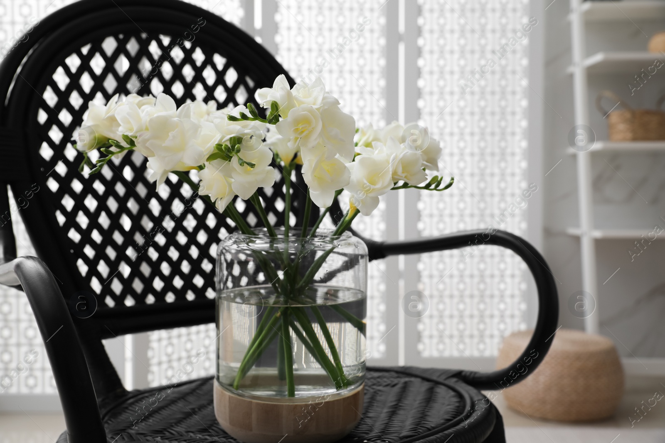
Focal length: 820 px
Operator: How long is it, the woven basket at (567, 378)? Tell me briefly.
Robot: close to 0.38 m
Operator: Quick one: is the clear glass jar vase at (291, 315) under 0.07 m wide? (yes/no)
Robot: no
Operator: Depth reading at the black chair armrest at (542, 287)? Tell me briefly.
Robot: Roughly 1.17 m from the viewpoint.
